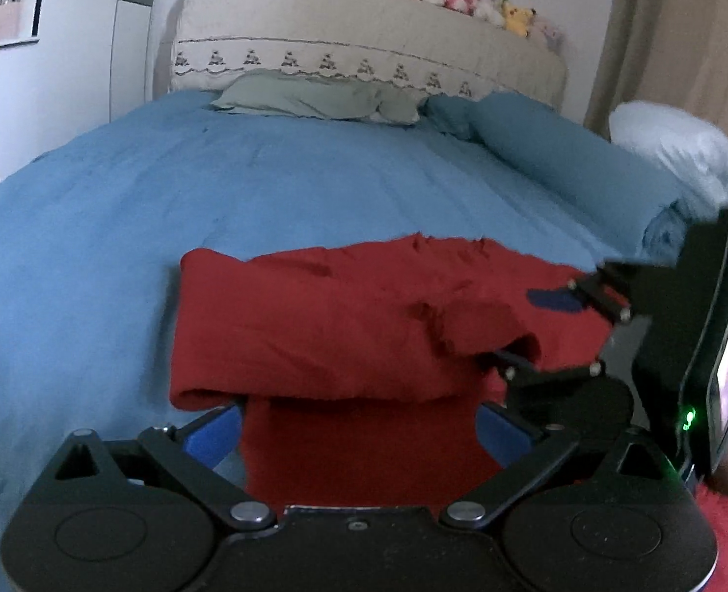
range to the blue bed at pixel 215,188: 0.430 m
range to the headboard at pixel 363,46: 1.239 m
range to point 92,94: 0.796 m
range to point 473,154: 0.948 m
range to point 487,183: 0.700 m
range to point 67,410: 0.150 m
